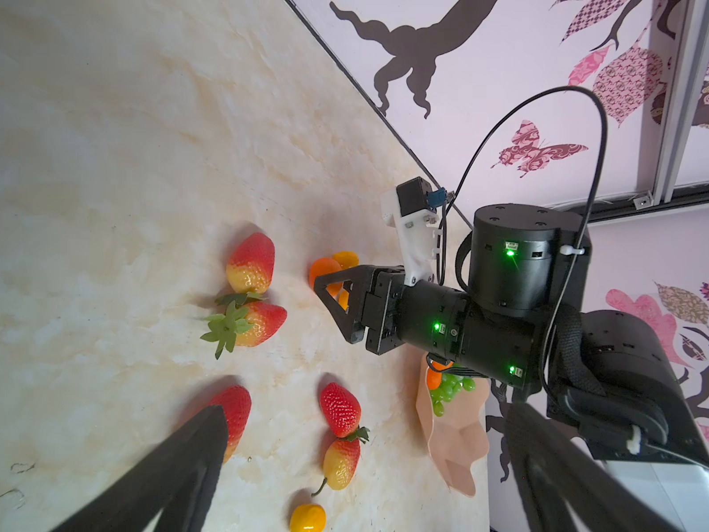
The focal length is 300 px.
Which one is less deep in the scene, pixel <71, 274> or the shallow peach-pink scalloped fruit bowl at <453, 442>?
pixel <71, 274>

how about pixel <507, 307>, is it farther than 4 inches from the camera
yes

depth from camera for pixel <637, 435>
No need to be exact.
0.16 meters

